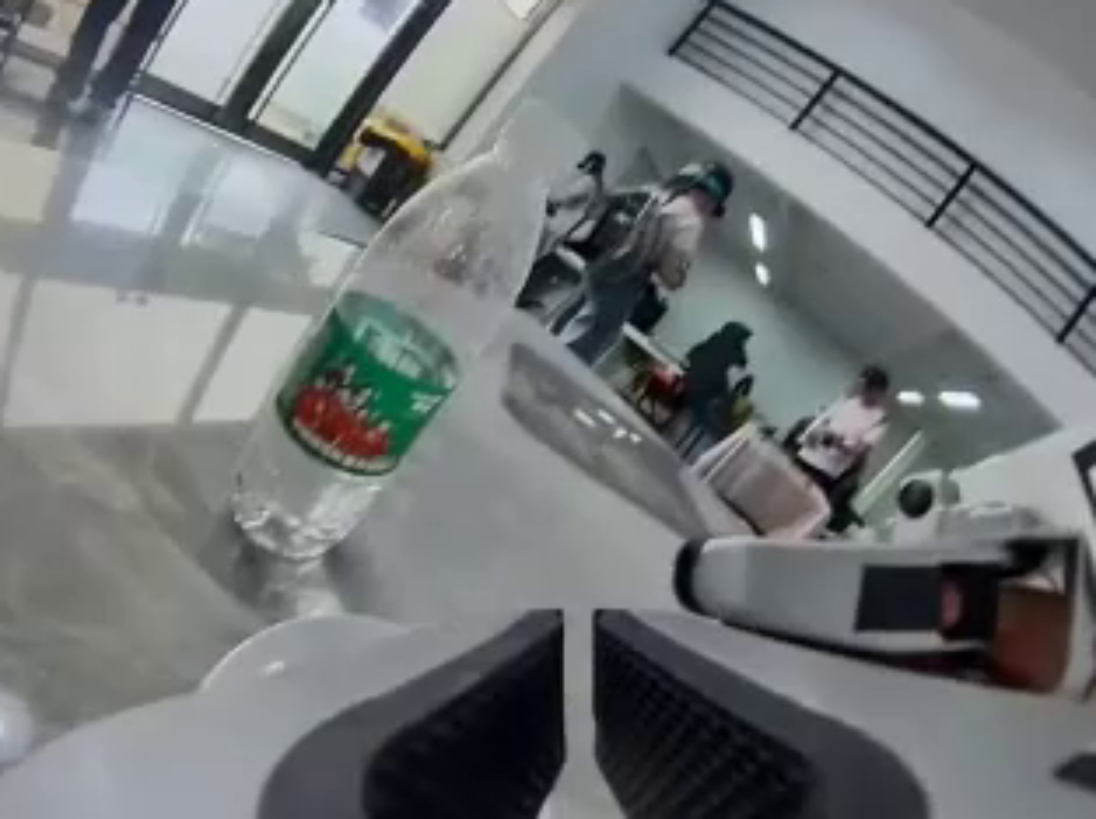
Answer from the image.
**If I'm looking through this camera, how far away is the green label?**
around 0.197 m

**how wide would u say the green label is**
around 0.059 m

